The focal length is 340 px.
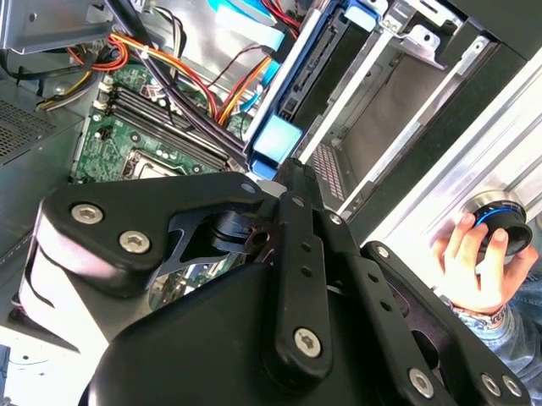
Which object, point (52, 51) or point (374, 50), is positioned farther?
point (52, 51)

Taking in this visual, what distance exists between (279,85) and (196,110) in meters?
0.108

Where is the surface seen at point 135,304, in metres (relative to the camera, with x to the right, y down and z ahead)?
(-0.030, 0.023, 0.073)

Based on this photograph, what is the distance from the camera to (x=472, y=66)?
0.569ft

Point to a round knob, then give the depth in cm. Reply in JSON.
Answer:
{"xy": [501, 218], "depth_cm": 36.8}

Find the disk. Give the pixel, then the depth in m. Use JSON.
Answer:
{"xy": [278, 139], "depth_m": 0.212}

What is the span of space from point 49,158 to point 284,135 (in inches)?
10.35

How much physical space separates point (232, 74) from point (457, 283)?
35.8 cm

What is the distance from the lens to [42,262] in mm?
75

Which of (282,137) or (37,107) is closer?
(282,137)

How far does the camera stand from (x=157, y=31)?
0.323 metres

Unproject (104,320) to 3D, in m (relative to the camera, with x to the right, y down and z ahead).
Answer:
(-0.034, 0.024, 0.067)

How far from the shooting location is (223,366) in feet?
0.197

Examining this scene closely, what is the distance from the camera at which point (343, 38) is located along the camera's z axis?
0.606 ft

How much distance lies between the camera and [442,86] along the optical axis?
18.1cm

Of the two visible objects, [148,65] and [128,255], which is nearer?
[128,255]

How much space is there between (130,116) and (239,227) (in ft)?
0.947

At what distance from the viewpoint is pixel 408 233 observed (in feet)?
1.423

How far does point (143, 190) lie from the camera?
89mm
